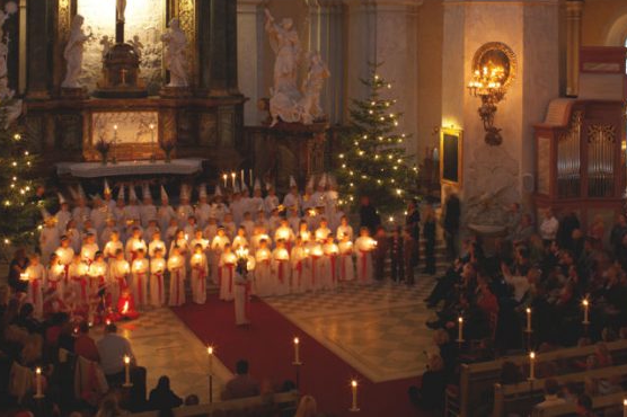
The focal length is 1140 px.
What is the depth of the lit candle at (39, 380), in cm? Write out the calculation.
Endpoints: (38, 366), (38, 399)
Real size ~ 34.4 cm
Apparent size = 399 - 366 = 33 px
Depth = focal length * real size / apparent size = 1140 * 34.4 / 33 = 1188.4 cm
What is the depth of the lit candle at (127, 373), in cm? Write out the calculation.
Endpoints: (127, 355), (127, 387)
Real size ~ 34.6 cm
Apparent size = 387 - 355 = 32 px
Depth = focal length * real size / apparent size = 1140 * 34.6 / 32 = 1232.6 cm
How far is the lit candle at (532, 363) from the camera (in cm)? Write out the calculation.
Endpoints: (532, 350), (532, 380)
Real size ~ 32.0 cm
Apparent size = 380 - 350 = 30 px
Depth = focal length * real size / apparent size = 1140 * 32.0 / 30 = 1216.0 cm
